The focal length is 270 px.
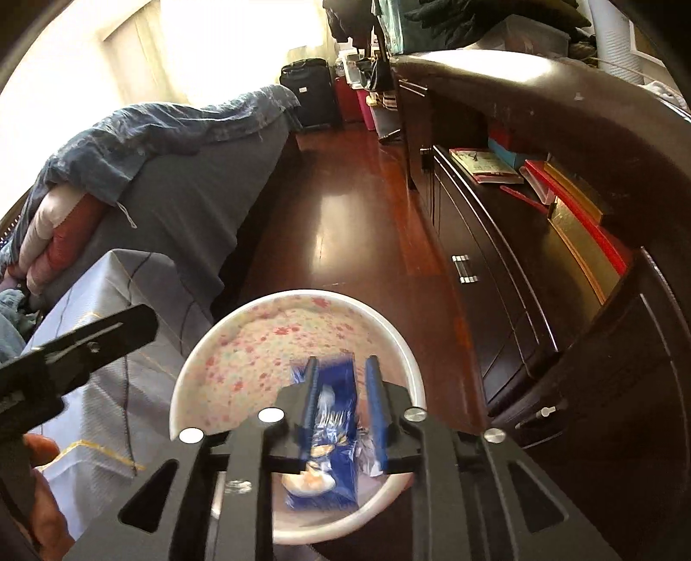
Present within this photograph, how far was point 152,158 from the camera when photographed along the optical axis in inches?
17.90

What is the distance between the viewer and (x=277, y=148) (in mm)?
1286

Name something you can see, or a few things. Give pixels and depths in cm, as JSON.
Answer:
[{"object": "blue packet", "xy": [331, 432], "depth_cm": 19.4}]

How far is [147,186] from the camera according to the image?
44.7cm

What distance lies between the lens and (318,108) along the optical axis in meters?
1.952

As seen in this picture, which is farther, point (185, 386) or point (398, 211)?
point (398, 211)

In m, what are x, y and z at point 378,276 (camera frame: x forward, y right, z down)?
(0.838, 0.118, -0.064)

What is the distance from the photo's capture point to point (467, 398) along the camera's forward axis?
536 millimetres

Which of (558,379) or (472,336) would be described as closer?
(558,379)

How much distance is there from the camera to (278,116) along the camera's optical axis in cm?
123.9

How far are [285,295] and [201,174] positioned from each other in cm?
66.1

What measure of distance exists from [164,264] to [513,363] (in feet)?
2.045

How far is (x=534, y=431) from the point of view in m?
0.235

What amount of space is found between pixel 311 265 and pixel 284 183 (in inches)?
31.14

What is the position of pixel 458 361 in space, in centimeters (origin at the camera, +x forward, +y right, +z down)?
(60.5, 29.2, 16.1)

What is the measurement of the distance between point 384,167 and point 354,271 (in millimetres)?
822

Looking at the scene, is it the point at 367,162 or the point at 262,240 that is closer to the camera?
the point at 262,240

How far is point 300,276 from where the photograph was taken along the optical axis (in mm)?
911
